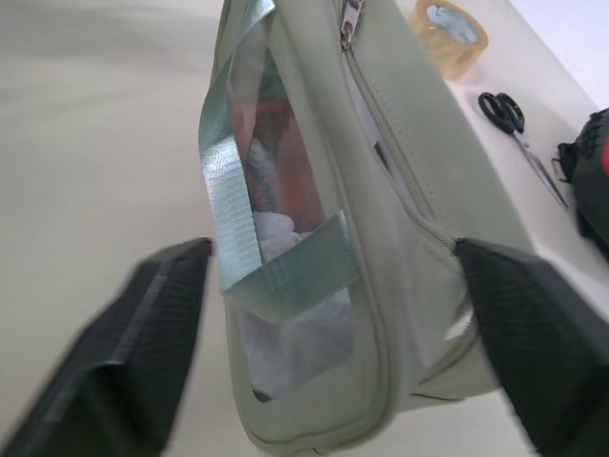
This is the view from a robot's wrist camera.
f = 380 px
**What's the range from the camera to the surface at (182, 248)?
A) 0.129 meters
B) 0.088 meters**
B

**distance from camera to the surface at (223, 40)?
A) 0.178 meters
B) 0.669 meters
C) 0.345 meters
D) 0.092 meters**
A

**Estimate how far the surface at (223, 40) lies from the surface at (182, 248) in the physical scene.
A) 0.250 meters
B) 0.131 meters
C) 0.068 meters**
B

